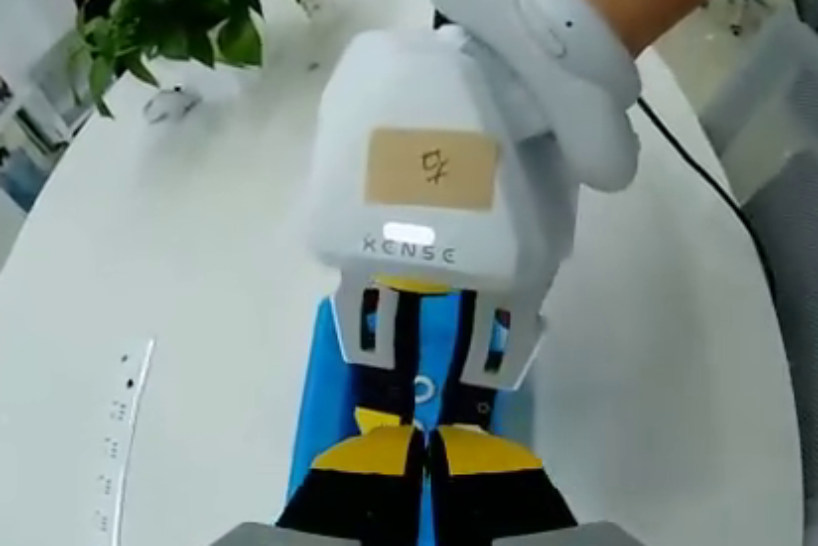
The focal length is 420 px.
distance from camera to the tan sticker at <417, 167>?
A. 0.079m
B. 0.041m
A.
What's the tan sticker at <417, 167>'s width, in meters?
0.014m.
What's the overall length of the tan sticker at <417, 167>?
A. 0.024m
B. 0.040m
A.
